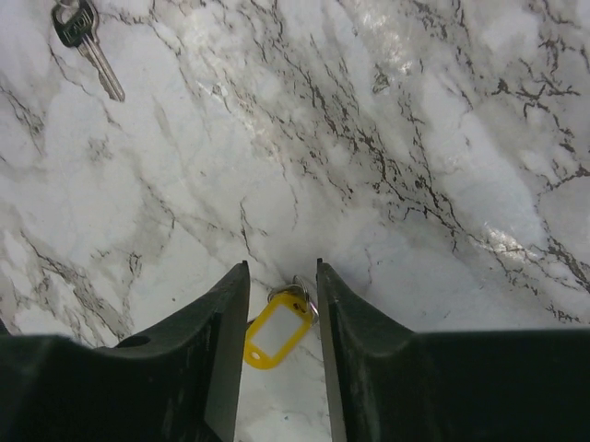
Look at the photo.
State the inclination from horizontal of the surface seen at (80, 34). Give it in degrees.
Approx. 1 deg
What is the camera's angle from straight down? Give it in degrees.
Approx. 21 deg
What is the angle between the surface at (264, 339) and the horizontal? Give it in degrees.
Approx. 2 deg
